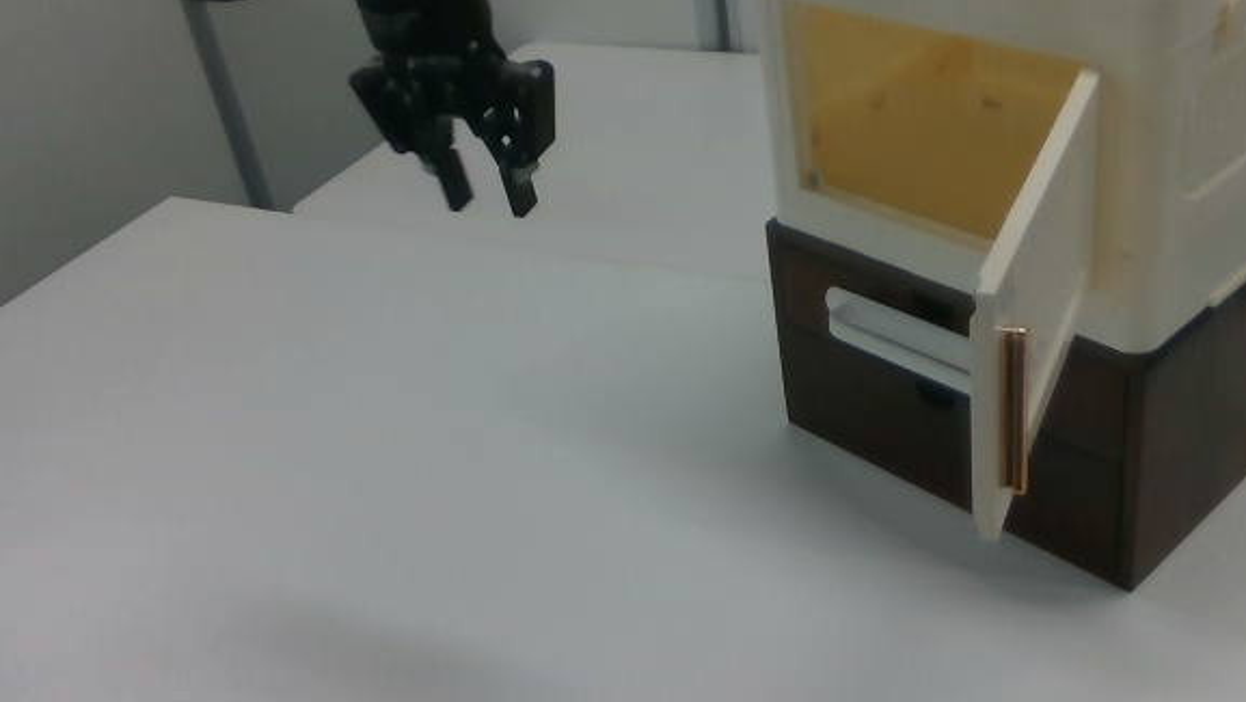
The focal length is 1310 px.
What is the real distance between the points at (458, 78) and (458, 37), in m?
0.03
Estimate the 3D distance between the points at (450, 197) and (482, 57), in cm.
11.9
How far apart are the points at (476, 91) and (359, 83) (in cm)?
8.7
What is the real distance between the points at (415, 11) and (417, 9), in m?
0.002
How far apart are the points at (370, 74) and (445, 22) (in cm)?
9.8
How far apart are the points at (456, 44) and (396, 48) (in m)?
0.04
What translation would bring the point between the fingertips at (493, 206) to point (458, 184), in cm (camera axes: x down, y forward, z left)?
-1.5, 0.3, 2.3
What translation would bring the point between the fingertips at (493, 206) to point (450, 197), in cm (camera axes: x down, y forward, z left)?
-0.5, -0.3, 2.8
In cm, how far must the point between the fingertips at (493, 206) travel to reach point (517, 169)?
4.9
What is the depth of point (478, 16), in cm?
77.1
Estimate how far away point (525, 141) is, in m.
0.80
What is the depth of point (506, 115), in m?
0.82
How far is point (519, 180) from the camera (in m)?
0.83
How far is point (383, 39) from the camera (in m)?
0.77
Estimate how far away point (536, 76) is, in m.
0.78
